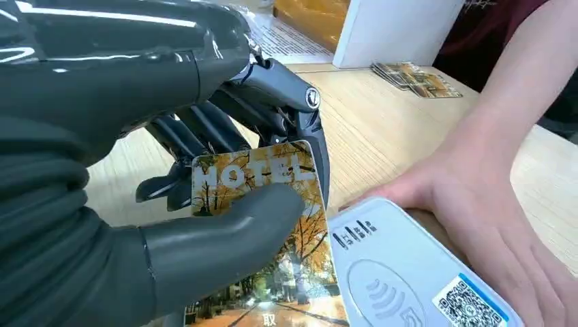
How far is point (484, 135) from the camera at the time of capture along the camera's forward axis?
0.717 ft

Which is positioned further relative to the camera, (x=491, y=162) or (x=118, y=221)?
(x=491, y=162)

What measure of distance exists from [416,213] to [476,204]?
0.034m

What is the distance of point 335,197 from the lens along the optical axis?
0.192 m

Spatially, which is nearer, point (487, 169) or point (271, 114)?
point (271, 114)

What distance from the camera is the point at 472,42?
18.92 inches

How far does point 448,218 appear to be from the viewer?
0.172 m

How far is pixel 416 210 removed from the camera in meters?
0.191

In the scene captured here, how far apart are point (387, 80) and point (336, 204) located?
0.228 m

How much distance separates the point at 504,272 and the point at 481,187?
59mm

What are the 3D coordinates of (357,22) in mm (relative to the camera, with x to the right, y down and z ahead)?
(71, -159, 323)

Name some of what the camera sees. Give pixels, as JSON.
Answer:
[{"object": "card", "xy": [310, 240]}]

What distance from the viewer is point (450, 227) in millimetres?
171

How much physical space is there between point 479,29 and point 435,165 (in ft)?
1.321

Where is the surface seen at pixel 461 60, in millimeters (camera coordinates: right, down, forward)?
(293, -183, 505)

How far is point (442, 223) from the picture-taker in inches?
7.00

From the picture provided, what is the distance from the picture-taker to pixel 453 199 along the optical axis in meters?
0.175

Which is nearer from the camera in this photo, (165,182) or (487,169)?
(165,182)
